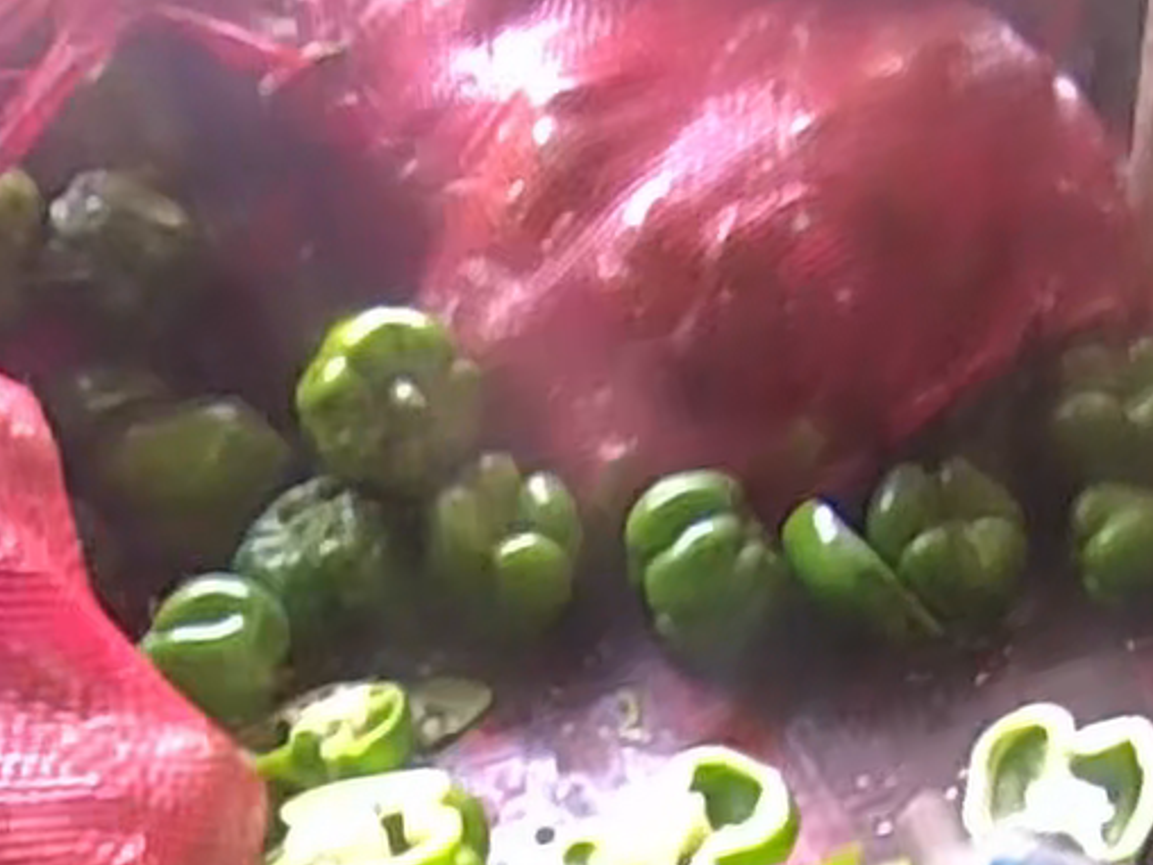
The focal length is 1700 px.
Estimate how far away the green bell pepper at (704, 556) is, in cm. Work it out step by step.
Edges: (660, 479), (745, 649)
Real span ≈ 8.5 cm
Apparent span = sqrt((745 - 660)^2 + (649 - 479)^2) = 190 px
Depth = focal length * real span / apparent span = 1700 * 8.5 / 190 = 76.1 cm
